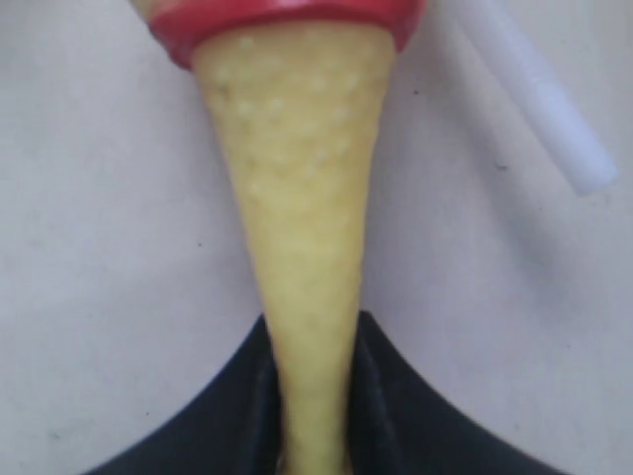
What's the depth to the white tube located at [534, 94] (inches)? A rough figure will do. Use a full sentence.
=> The range from the camera to the white tube located at [534, 94] is 6 inches.
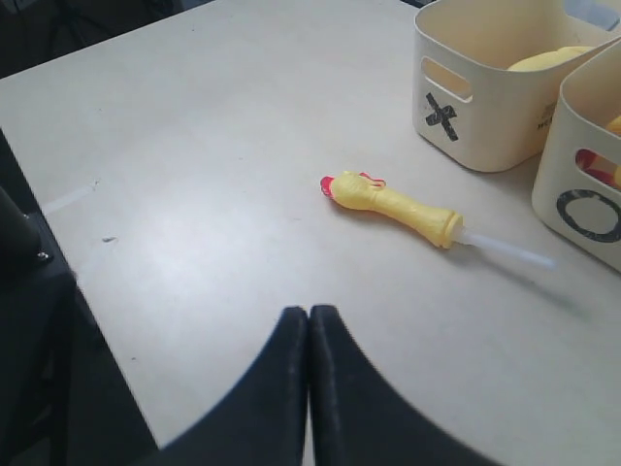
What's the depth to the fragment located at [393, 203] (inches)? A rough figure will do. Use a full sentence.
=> The range from the camera to the fragment located at [393, 203] is 20 inches.
